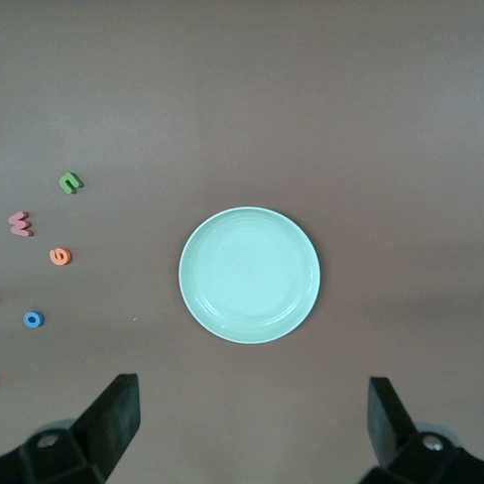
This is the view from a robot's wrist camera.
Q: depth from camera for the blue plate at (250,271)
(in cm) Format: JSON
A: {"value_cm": 56.5}
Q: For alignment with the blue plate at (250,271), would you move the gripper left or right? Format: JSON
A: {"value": "left"}
